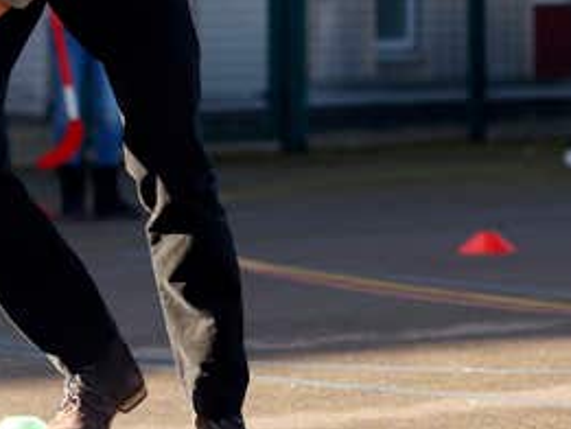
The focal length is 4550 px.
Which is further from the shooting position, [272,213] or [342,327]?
[272,213]

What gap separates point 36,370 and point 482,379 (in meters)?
1.24

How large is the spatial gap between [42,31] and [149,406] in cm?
1516

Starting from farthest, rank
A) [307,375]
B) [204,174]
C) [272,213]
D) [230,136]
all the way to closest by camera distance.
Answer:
[230,136] → [272,213] → [307,375] → [204,174]

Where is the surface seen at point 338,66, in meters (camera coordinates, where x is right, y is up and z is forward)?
(0.34, 0.94, 29.05)

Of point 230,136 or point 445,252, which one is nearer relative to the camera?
point 445,252

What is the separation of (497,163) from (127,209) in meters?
5.79

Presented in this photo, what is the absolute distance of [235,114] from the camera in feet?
91.4

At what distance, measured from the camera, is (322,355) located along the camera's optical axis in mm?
12785

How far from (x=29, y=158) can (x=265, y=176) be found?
2194 mm

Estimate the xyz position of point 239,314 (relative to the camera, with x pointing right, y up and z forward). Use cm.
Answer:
(-9, -20, 901)

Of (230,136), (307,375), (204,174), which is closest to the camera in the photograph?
(204,174)

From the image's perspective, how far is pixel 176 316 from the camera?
9.00 m

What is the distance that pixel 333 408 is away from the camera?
36.1 ft

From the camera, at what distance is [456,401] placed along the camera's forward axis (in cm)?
1117

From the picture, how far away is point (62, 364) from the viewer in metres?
9.22

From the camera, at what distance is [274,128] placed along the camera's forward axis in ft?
91.8

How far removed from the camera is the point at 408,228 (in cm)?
1984

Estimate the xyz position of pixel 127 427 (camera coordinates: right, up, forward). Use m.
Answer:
(-0.36, -0.49, 10.49)

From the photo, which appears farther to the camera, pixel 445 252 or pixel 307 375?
pixel 445 252

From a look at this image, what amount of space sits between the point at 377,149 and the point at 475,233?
27.4 ft

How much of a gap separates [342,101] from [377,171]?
12.4ft

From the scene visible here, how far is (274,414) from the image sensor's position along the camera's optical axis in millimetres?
10840
